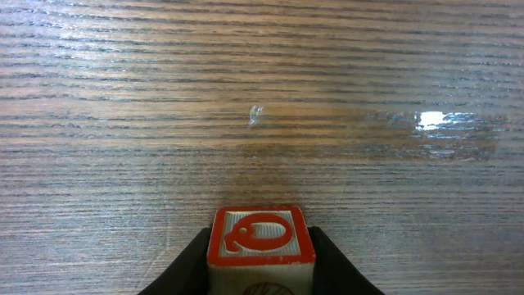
[request] Fingertips to the baseball cube, what's the distance? Tell me briefly.
[reply] Estimated at 2.4 cm.
